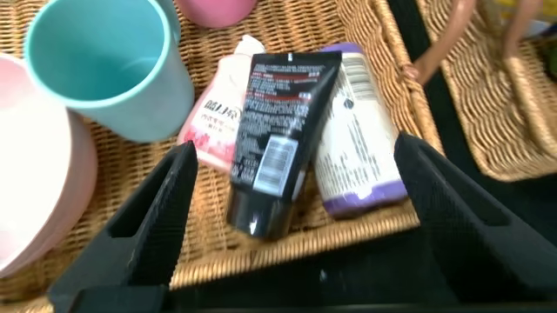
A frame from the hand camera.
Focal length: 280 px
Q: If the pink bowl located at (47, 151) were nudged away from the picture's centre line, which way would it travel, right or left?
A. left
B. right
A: A
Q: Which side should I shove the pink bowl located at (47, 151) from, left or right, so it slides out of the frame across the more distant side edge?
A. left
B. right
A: A
